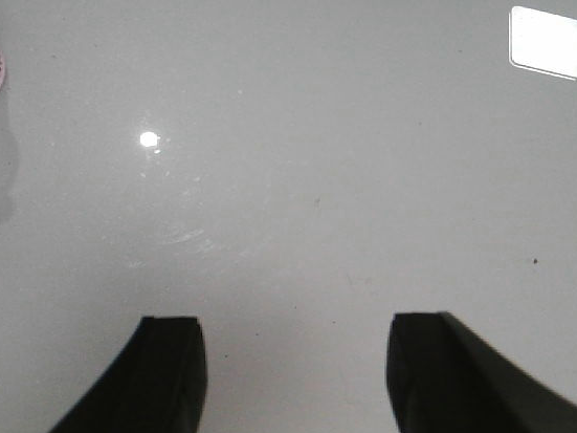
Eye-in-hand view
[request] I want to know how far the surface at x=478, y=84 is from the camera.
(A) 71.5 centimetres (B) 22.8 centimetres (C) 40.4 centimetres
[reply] (C)
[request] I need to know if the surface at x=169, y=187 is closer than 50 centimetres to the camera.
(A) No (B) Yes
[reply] (B)
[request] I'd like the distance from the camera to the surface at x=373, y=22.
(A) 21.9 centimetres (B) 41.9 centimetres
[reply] (B)
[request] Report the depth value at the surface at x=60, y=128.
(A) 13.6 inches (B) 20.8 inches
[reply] (A)
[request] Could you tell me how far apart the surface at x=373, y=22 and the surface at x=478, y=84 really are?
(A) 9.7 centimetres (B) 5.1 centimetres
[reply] (A)
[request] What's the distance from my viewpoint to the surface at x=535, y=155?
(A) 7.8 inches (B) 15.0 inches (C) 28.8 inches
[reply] (B)
